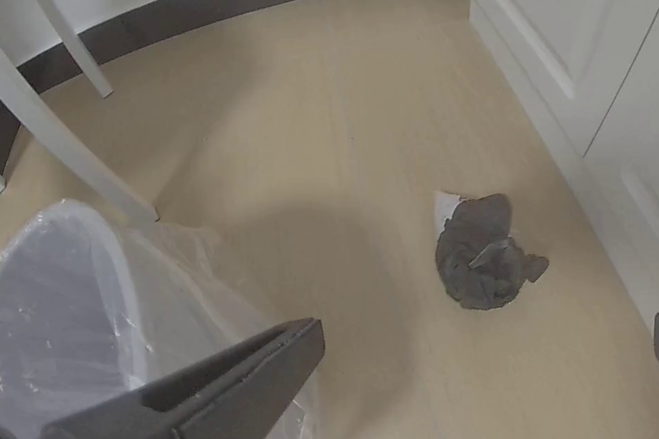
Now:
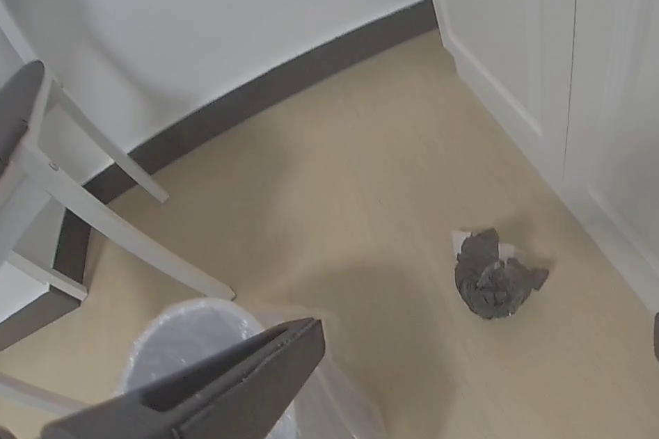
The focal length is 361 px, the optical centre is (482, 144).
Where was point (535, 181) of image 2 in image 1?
[539, 153]
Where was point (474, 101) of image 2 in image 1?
[482, 52]
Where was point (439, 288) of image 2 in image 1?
[407, 254]
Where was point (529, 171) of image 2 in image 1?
[533, 141]
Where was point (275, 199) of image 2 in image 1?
[231, 114]
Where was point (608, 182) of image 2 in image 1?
[654, 167]
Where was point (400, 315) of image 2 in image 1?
[354, 280]
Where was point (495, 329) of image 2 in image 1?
[470, 318]
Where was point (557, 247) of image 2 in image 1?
[555, 234]
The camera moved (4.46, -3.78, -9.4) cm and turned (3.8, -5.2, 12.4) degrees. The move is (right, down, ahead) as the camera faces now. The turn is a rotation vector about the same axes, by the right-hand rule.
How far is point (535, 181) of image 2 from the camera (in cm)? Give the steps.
Match in image 1: (539, 153)
Lens distortion: small
Corrected for the turn = (539, 153) rotated by (-3.8, 5.2, -12.4) degrees = (576, 161)
Disparity in x = 576 - 535 = 41 px
Pixels from centre = 576 - 482 = 94 px
Depth = (focal length × move right - pixels from centre × move ahead) / disparity = (361 × 4.46 - 94 × (-9.4)) / 41 = (1610.06 - (-883.6)) / 41 = 2493.66 / 41 = 60.8 cm
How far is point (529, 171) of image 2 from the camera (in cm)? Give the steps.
Match in image 1: (533, 141)
Lens distortion: small
Corrected for the turn = (533, 141) rotated by (-3.8, 5.2, -12.4) degrees = (567, 150)
Disparity in x = 567 - 529 = 38 px
Pixels from centre = 567 - 482 = 85 px
Depth = (focal length × move right - pixels from centre × move ahead) / disparity = (361 × 4.46 - 85 × (-9.4)) / 38 = (1610.06 - (-799)) / 38 = 2409.06 / 38 = 63.4 cm
